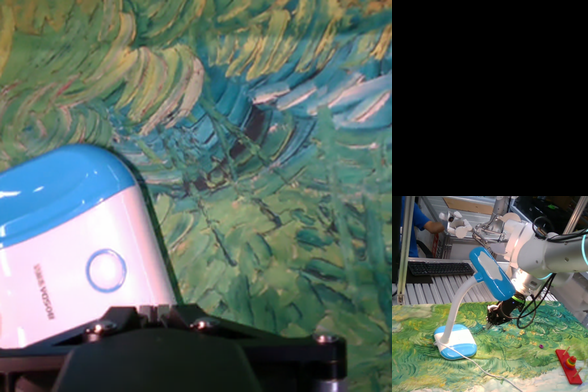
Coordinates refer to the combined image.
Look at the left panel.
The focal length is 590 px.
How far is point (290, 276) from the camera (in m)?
0.346
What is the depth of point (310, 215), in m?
0.344
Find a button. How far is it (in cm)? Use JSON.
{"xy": [105, 270], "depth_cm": 36.2}
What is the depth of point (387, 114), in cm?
32.6
